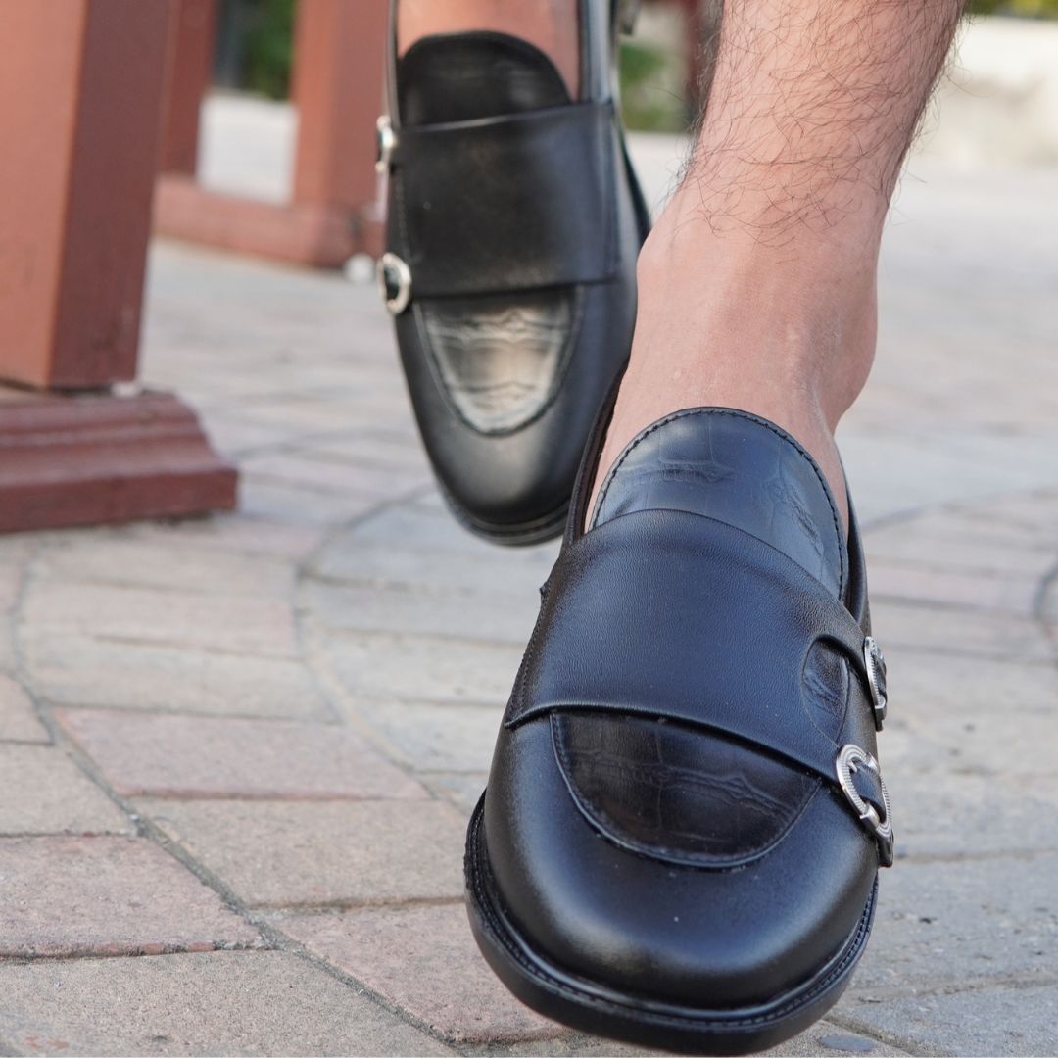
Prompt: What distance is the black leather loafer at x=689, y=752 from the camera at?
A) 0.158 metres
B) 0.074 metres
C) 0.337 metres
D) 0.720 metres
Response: D) 0.720 metres

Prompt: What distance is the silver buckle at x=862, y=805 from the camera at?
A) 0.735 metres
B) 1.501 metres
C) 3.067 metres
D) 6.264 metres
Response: A) 0.735 metres

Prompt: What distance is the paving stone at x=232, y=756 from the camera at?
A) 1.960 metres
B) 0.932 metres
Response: B) 0.932 metres

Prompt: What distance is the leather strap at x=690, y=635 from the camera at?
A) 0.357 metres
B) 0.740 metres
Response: B) 0.740 metres

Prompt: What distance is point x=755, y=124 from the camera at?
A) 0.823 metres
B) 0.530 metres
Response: A) 0.823 metres

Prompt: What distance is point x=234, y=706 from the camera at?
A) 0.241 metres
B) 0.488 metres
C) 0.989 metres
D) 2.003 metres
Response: C) 0.989 metres

